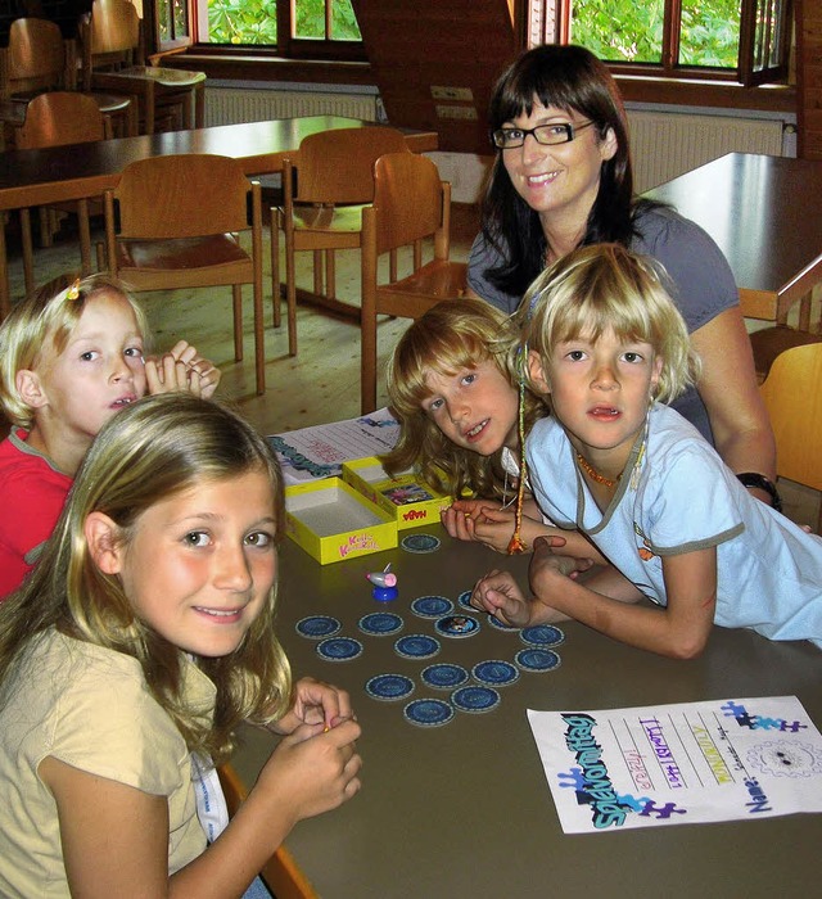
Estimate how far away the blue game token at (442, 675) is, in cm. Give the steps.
Opposite edges: (421, 676), (468, 676)
Actual span: about 5.1 cm
Span in the image = 468 - 421 = 47 px
Focal length: about 1170 px
Depth = focal length * actual span / span in the image = 1170 * 5.1 / 47 = 127.0 cm
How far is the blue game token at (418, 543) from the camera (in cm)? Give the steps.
Opposite edges: (400, 543), (440, 543)
Actual span: about 5.4 cm
Span in the image = 440 - 400 = 40 px
Depth = focal length * actual span / span in the image = 1170 * 5.4 / 40 = 157.9 cm
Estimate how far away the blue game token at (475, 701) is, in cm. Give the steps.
Opposite edges: (450, 700), (500, 700)
Actual span: about 5.1 cm
Span in the image = 500 - 450 = 50 px
Depth = focal length * actual span / span in the image = 1170 * 5.1 / 50 = 119.3 cm
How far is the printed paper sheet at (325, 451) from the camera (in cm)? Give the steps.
Opposite edges: (279, 460), (399, 430)
Actual span: about 20.3 cm
Span in the image = sqrt((399 - 279)^2 + (460 - 430)^2) = 124 px
Depth = focal length * actual span / span in the image = 1170 * 20.3 / 124 = 191.5 cm
